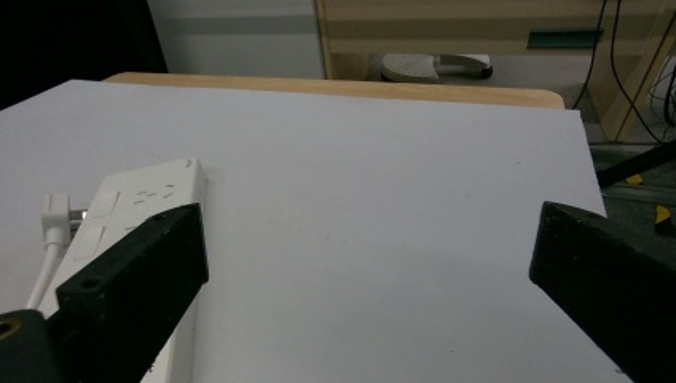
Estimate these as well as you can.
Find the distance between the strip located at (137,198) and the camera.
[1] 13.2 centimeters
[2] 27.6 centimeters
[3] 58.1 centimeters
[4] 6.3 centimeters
2

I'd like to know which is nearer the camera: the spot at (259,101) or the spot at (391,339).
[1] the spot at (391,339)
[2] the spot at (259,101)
1

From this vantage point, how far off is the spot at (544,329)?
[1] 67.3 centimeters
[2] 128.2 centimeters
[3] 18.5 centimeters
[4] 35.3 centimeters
3

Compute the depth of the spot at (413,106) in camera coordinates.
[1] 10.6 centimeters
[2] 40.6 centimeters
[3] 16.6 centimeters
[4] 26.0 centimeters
2

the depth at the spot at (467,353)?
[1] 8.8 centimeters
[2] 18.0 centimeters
2

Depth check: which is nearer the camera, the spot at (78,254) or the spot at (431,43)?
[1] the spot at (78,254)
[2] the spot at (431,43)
1

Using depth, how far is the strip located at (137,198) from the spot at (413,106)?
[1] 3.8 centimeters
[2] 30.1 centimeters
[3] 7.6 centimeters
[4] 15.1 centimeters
2

